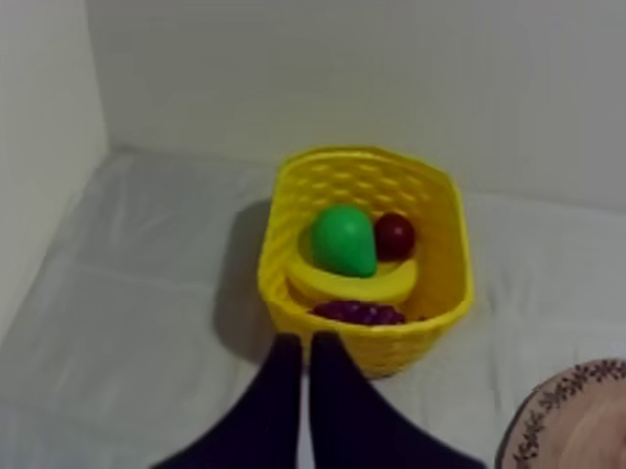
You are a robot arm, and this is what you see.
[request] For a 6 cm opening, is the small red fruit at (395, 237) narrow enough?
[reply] yes
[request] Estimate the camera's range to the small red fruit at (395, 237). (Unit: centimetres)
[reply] roughly 59.8 cm
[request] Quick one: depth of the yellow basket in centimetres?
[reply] roughly 61.4 cm
